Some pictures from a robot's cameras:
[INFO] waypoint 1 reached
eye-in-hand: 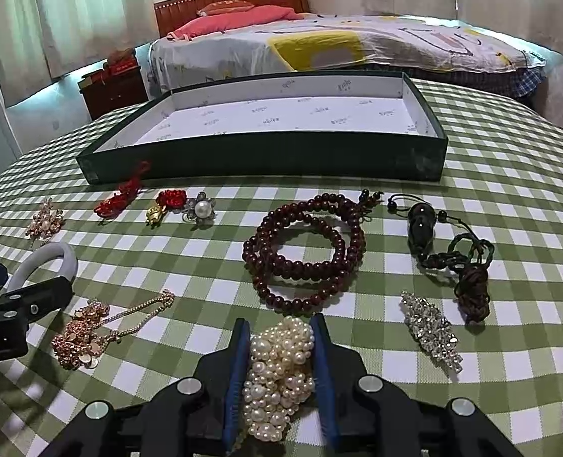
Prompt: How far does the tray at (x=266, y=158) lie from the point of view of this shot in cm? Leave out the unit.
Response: 22.5

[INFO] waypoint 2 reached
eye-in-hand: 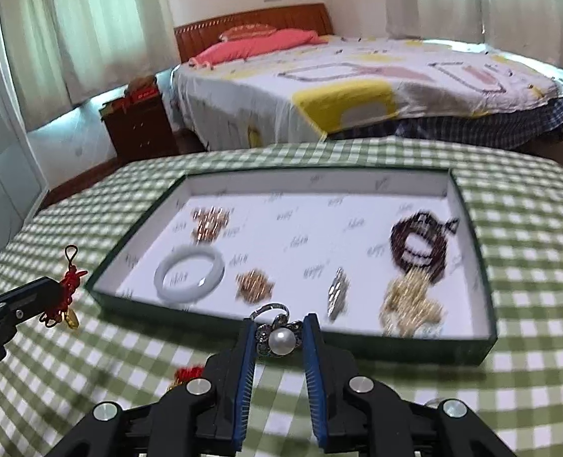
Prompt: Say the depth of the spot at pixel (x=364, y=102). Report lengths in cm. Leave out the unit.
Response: 55.4

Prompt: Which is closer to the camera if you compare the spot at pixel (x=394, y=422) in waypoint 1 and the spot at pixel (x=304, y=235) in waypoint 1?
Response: spot at pixel (x=394, y=422) in waypoint 1

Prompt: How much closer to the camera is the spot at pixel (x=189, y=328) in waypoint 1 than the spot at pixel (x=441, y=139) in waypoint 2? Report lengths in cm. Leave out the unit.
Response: 53.9

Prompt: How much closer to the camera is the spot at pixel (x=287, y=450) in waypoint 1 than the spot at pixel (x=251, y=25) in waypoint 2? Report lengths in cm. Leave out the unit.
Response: 185.0

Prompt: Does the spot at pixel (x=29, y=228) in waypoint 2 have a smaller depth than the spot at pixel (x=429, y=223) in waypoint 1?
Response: No.

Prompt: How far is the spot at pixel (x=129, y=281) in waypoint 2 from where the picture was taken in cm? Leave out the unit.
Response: 29.3

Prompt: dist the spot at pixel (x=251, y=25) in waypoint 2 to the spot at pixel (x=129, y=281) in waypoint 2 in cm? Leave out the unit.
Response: 228.2

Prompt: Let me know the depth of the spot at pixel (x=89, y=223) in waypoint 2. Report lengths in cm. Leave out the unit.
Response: 43.0

